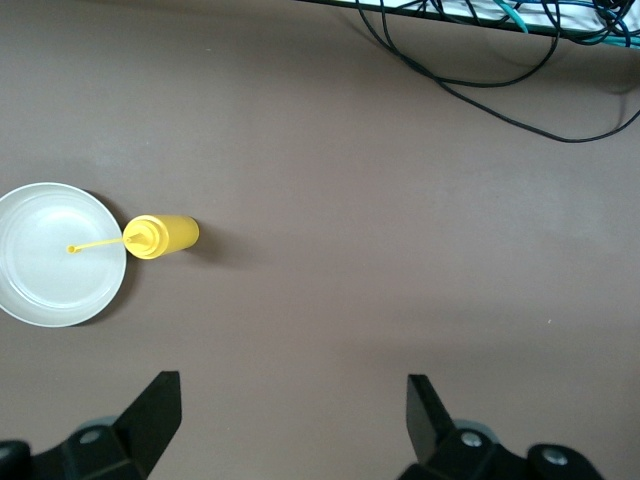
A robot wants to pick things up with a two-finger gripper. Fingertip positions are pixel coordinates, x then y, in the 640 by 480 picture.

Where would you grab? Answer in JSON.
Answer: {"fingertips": [[149, 205], [157, 266]]}

